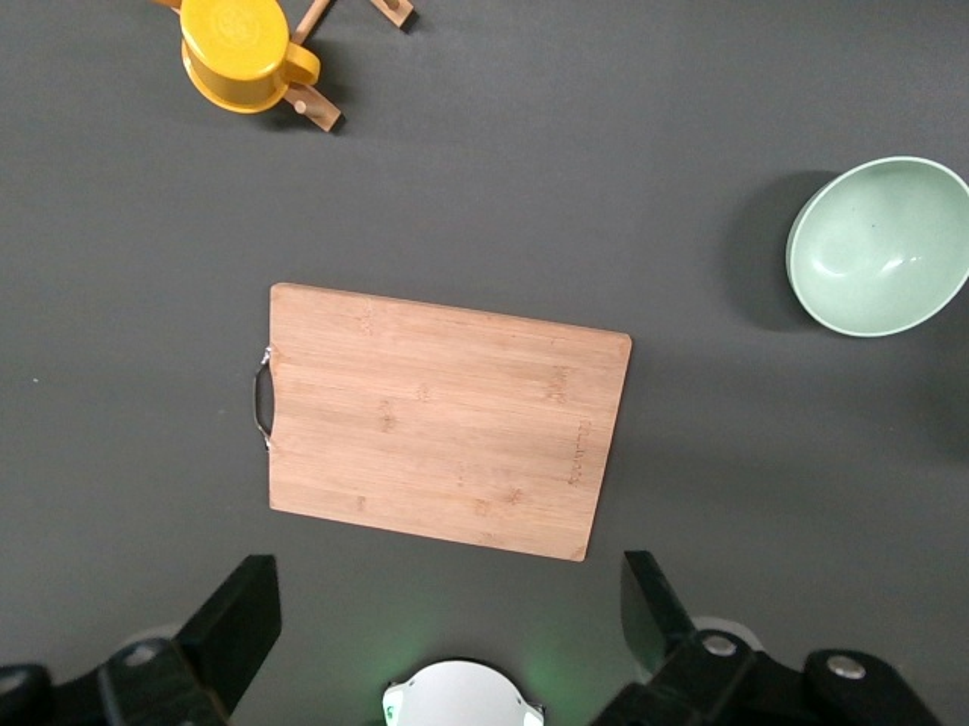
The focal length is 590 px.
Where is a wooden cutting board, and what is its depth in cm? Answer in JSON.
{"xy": [439, 422], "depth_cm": 56.4}
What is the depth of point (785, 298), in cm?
51.1
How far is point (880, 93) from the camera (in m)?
0.457
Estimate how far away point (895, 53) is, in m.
0.449
